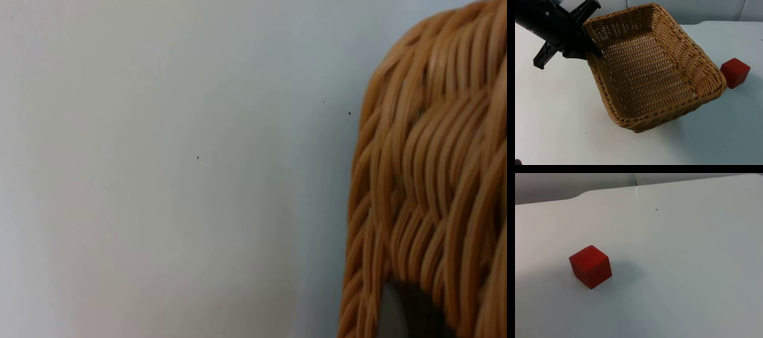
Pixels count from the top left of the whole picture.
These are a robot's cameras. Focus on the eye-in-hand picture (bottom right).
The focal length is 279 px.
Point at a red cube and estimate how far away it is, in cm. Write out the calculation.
Pixel: (590, 266)
Endpoints: (581, 250), (602, 282)
Size in pixels = √((602 - 581)² + (282 - 250)²) = 38 px
True size ≈ 6.7 cm
Distance from the camera = focal length · true size / size in pixels = 279 · 6.7 / 38 = 49.2 cm
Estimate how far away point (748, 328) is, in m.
0.451
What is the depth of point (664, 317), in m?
0.467
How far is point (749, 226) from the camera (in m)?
0.627
